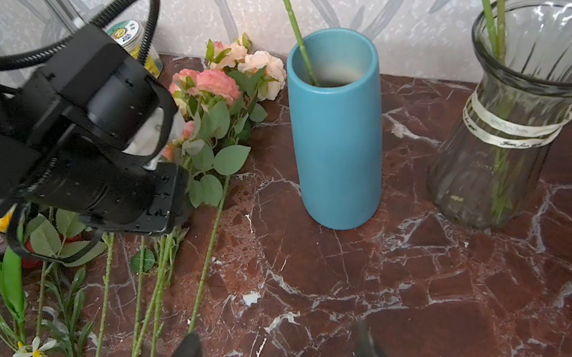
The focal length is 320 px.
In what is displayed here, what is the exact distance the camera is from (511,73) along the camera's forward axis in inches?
8.58

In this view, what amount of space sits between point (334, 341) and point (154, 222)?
0.721ft

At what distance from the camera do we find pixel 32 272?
1.447 feet

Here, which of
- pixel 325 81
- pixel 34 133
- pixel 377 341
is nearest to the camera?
pixel 34 133

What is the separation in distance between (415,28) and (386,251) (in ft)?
1.017

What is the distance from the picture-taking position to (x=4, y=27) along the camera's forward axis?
0.598 meters

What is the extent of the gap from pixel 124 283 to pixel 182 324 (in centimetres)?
10.4

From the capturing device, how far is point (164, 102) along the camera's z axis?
257 millimetres

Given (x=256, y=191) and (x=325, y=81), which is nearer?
(x=325, y=81)

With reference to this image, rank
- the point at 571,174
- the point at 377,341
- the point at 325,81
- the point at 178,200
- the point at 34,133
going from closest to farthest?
the point at 34,133 < the point at 325,81 < the point at 178,200 < the point at 377,341 < the point at 571,174

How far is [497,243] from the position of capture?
37.4 cm

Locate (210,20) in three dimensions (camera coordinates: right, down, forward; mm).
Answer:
(-142, -278, 592)

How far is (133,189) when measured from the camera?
0.289 metres

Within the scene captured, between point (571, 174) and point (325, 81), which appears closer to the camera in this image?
point (325, 81)

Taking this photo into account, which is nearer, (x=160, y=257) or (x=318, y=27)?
(x=160, y=257)

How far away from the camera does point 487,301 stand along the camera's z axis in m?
0.348

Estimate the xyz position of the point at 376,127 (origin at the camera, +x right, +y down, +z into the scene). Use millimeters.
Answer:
(79, -43, 288)

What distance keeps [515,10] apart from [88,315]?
1.793 feet

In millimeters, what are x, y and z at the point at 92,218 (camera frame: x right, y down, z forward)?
(-189, 35, 310)

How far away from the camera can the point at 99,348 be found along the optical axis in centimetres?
39.3

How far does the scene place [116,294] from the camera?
425 millimetres

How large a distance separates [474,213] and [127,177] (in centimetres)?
35.4

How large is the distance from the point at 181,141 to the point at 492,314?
1.369ft
